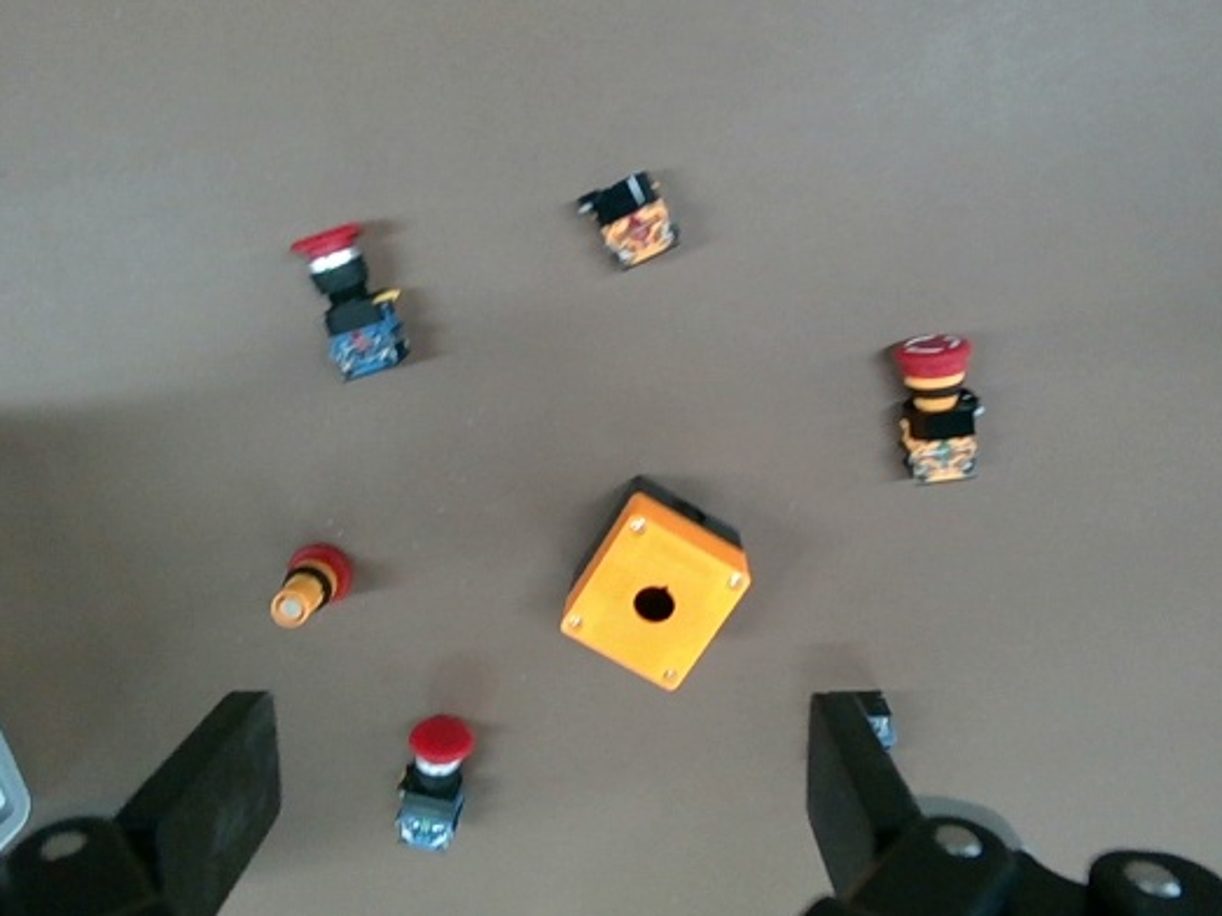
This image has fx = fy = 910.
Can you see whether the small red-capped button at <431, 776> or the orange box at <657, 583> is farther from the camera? small red-capped button
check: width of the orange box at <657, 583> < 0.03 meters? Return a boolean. false
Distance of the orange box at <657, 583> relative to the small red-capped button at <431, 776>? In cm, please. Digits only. 20.6
